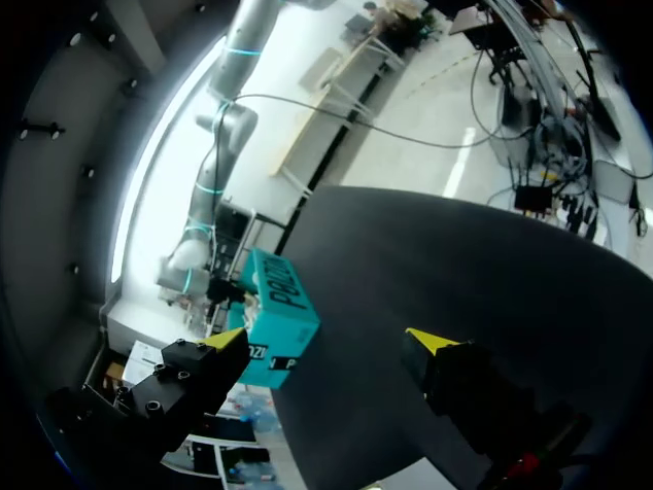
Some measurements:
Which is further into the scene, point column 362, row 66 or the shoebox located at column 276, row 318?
It would be point column 362, row 66.
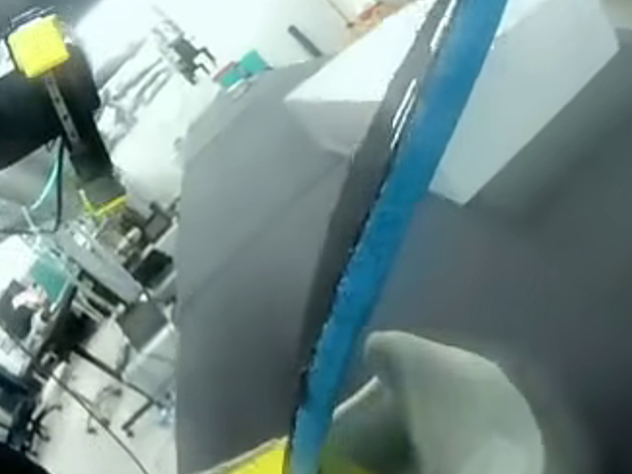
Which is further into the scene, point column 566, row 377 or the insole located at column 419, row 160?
It would be point column 566, row 377.
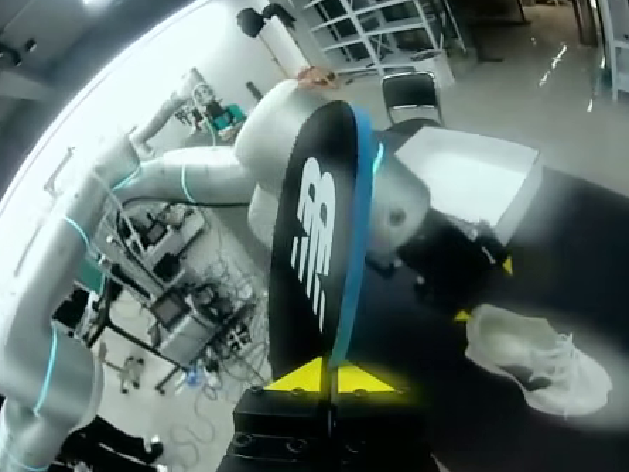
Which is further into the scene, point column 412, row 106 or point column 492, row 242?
It would be point column 412, row 106.
